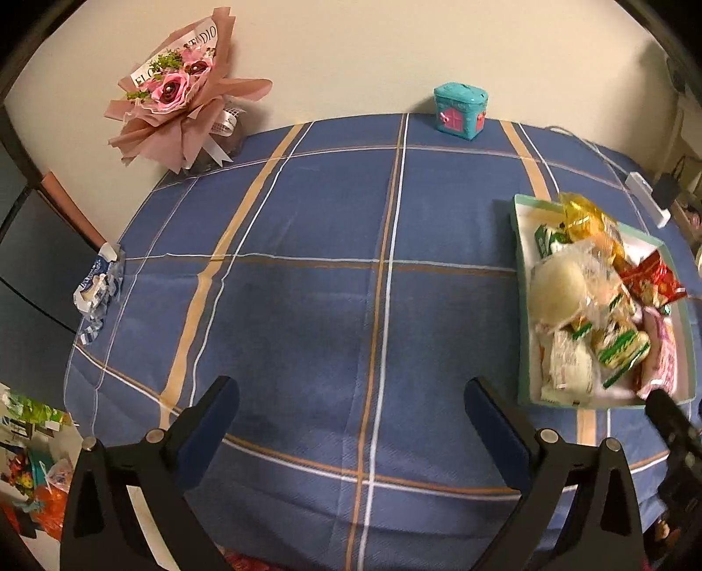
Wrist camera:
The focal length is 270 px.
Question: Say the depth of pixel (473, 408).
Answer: It's roughly 0.093 m from the lens.

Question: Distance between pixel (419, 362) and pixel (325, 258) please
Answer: Straight line: 0.147 m.

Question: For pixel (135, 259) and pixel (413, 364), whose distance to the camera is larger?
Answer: Pixel (135, 259), it's more distant.

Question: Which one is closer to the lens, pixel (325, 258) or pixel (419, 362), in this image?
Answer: Should be pixel (419, 362).

